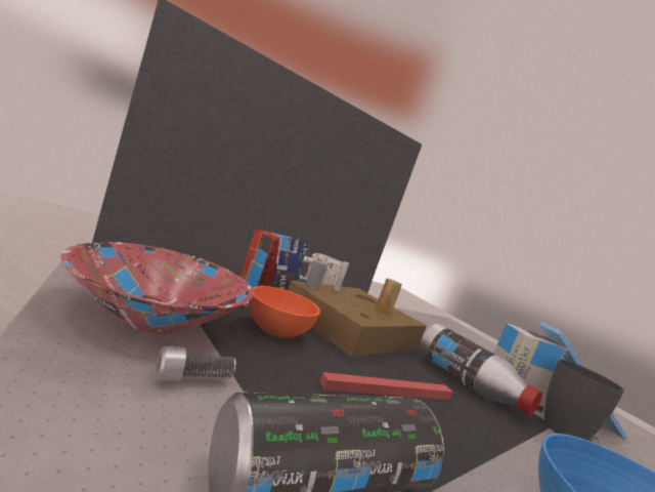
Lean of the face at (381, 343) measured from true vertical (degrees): 0
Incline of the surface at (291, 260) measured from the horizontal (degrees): 75
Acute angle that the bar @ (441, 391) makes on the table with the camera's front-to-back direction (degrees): 64
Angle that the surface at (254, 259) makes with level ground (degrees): 90
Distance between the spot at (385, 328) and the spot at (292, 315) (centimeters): 13.8
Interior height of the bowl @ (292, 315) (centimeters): 3.6
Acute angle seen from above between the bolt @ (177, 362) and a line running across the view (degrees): 30
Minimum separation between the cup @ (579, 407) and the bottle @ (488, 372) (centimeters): 1.7
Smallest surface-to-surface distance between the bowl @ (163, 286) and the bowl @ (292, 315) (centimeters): 1.3
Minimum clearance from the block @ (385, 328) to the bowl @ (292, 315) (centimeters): 2.2
